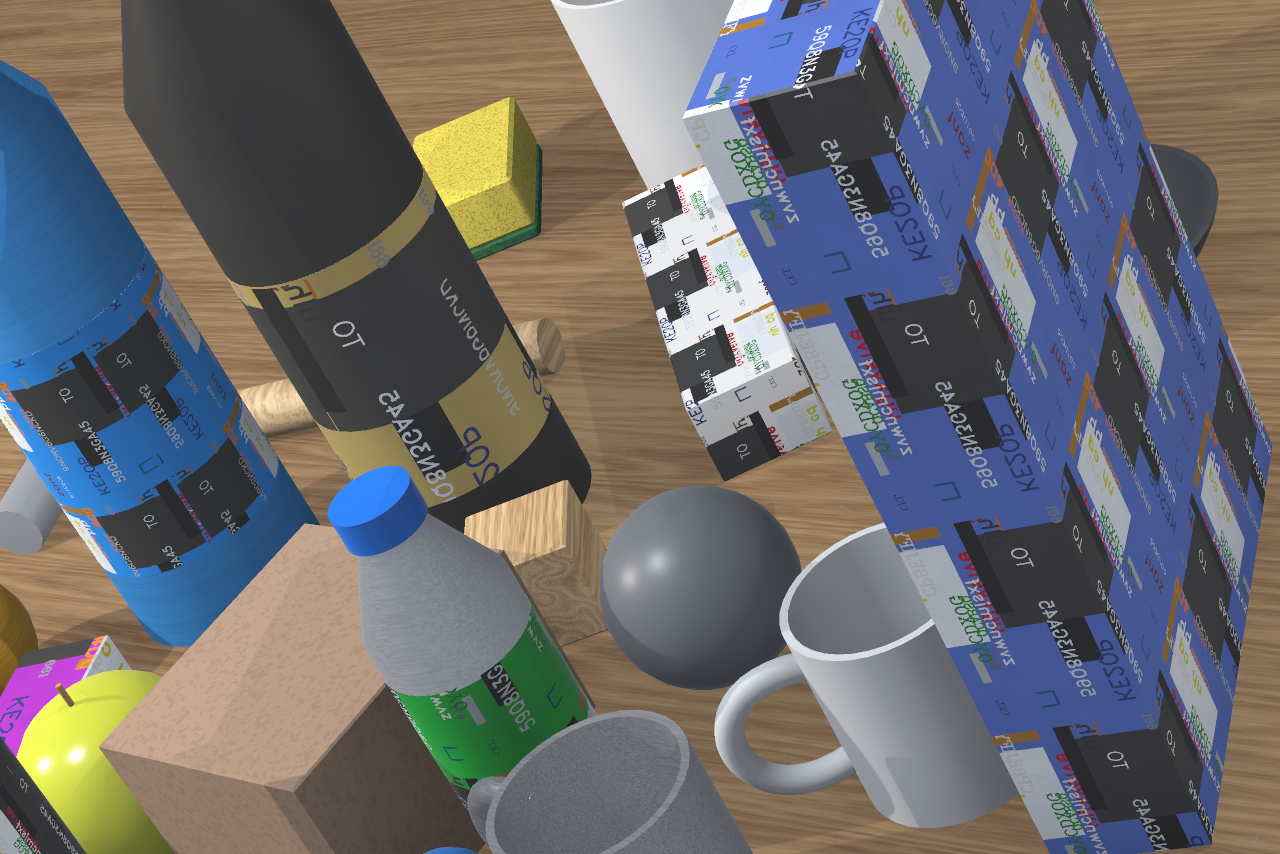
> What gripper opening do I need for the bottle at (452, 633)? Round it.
5 cm
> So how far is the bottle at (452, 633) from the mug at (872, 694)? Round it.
14 cm
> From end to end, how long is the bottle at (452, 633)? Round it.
11 cm
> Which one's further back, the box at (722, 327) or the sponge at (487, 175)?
The sponge
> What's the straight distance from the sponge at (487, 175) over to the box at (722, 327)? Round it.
25 cm
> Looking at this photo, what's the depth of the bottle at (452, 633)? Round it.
97 cm
